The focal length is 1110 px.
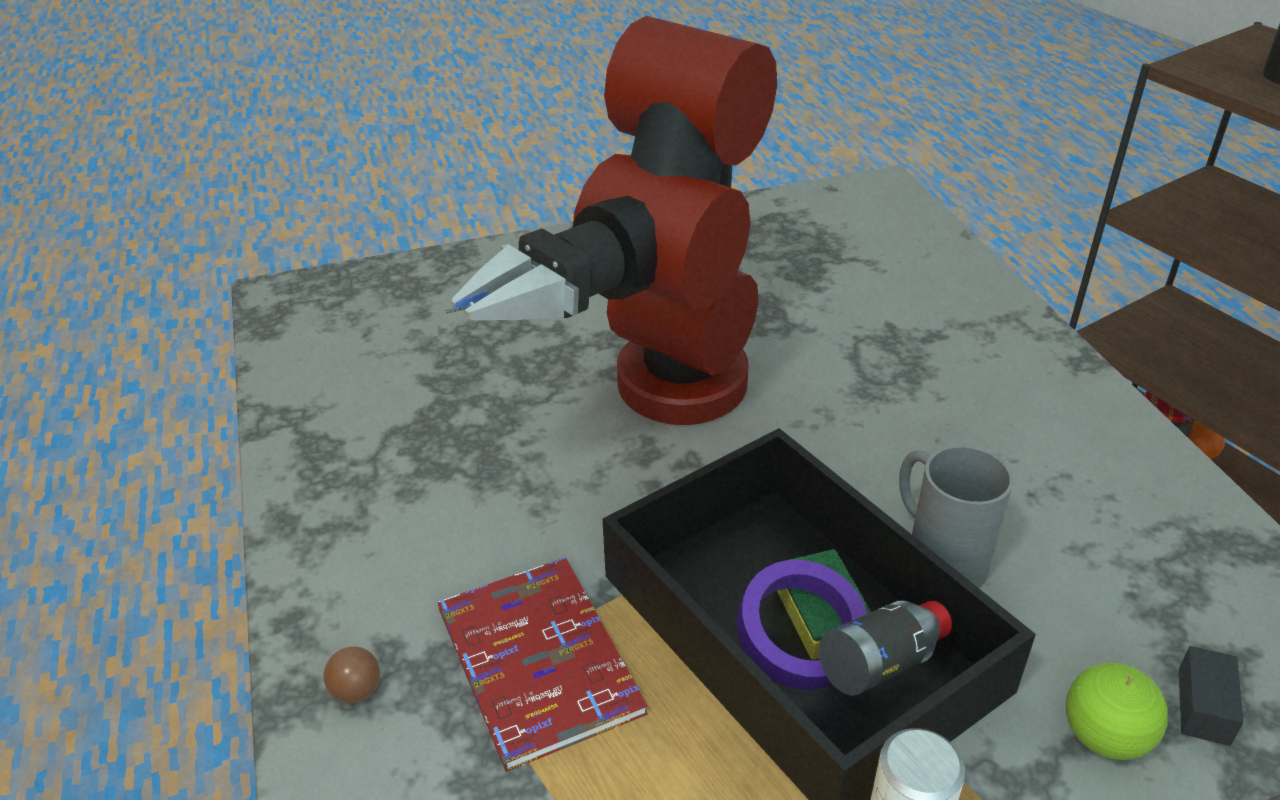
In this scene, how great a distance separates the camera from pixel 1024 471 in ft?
3.613

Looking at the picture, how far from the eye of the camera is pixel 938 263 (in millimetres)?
1394

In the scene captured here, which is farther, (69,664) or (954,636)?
(69,664)

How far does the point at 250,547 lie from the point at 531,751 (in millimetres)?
363

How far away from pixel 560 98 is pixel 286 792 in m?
3.016

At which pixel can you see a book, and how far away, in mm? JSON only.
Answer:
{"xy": [540, 663], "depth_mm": 918}

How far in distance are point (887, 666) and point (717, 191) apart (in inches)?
15.86

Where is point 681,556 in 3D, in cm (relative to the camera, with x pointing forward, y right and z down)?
(101.8, 3.8, 14.3)

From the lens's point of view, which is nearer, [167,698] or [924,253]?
[924,253]

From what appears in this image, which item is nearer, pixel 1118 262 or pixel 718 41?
pixel 718 41

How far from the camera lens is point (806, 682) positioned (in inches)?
34.00

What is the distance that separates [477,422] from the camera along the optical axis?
1174mm

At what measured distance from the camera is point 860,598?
903mm

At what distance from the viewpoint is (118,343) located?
2592 millimetres

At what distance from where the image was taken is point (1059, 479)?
1092 millimetres

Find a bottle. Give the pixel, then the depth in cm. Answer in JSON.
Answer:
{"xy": [882, 644], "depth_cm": 82.1}

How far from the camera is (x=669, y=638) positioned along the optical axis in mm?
935

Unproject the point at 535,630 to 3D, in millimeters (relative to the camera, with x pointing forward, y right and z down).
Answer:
(944, -89, 196)

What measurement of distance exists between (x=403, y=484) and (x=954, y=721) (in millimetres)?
563
